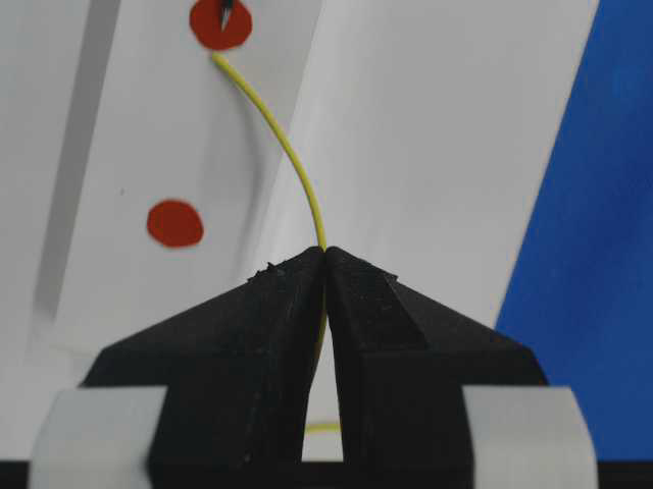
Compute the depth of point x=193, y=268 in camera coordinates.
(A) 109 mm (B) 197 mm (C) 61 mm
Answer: B
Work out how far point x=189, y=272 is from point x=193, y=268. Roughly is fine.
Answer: 2 mm.
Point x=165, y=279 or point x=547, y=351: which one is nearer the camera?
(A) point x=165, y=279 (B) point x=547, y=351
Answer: A
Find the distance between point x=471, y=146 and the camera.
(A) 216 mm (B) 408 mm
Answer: A
